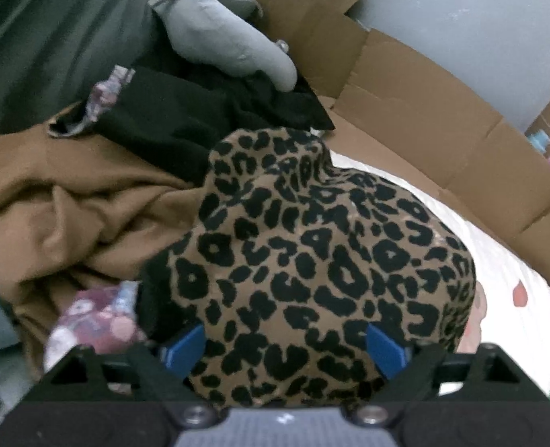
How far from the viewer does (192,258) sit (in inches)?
6.22

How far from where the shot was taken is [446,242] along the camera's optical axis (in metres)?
0.188

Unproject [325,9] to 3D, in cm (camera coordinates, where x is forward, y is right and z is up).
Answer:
(43.1, 8.3, 38.4)

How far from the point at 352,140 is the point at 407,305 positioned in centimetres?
45.9

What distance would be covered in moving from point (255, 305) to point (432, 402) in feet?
0.360

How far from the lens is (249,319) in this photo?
0.496 ft

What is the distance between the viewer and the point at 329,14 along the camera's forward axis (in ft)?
1.419

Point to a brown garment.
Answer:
[67,215]

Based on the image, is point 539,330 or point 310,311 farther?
point 539,330

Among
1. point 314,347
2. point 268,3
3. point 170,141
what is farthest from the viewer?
point 268,3

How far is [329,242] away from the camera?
6.66 inches

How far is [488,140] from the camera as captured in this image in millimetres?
448

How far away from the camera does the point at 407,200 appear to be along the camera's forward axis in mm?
211

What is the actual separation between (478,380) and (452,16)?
21.10 inches

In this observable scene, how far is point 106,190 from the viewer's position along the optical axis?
0.177m

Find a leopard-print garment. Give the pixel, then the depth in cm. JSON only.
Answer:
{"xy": [320, 255], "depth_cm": 16.4}

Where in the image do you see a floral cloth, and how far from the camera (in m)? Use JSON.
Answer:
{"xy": [95, 323], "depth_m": 0.109}

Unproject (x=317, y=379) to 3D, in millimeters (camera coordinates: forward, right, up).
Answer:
(146, 23, -84)

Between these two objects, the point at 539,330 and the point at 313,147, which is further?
the point at 539,330

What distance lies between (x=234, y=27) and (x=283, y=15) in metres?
0.230
